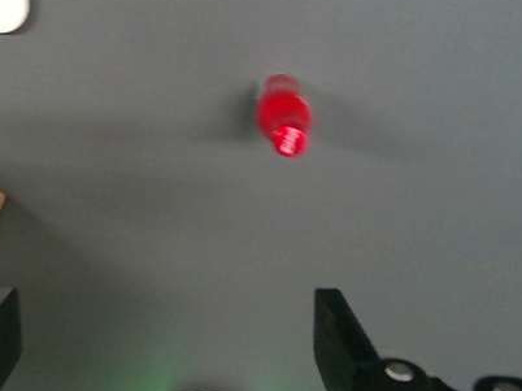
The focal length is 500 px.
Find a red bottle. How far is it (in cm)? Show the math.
Position in the image: (283, 112)
Edge pixels: (257, 115), (312, 115)
Size in the image = 312 − 257 = 55 px
Real size ≈ 5.3 cm
Depth = focal length × real size / size in the image = 500 × 5.3 / 55 = 48.2 cm
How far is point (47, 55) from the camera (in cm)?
60.7
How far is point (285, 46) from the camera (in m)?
0.577
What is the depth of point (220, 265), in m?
0.660
